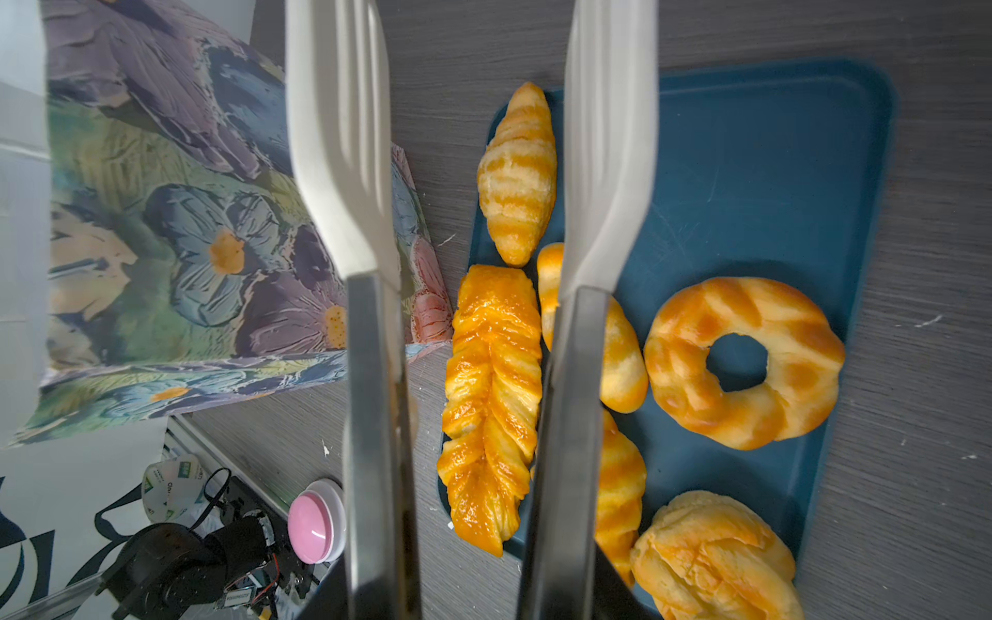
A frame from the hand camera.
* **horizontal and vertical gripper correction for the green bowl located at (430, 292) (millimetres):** no green bowl in view
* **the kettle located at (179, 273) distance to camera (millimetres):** not in the image
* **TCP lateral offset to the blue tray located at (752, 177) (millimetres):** 194 right
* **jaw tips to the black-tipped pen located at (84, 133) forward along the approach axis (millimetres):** not in frame
